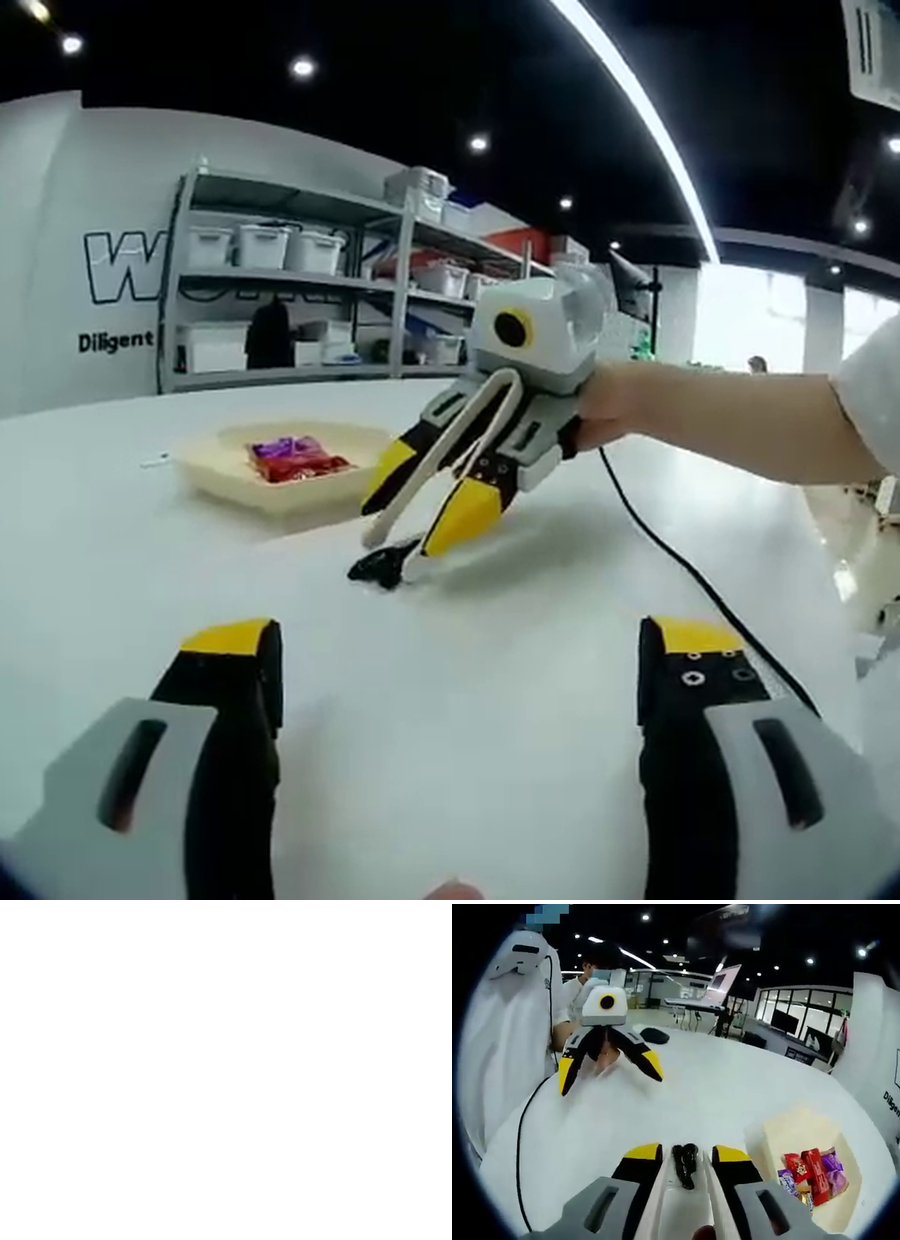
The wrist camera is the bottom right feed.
Query: is the container at 798,1139 nearer to camera compared to the spot at 637,1029
Yes or no?
Result: Yes.
Query: Which object has the greater depth, the spot at 625,1116 or the spot at 762,1037?
Result: The spot at 762,1037.
Query: In this picture, how far from the camera is the spot at 718,1142? Give it in inches.
Result: 6.3 inches.
Query: Tell me how far it is between the container at 798,1139 and the spot at 718,1142. Give it in inches.
Result: 5.4 inches.
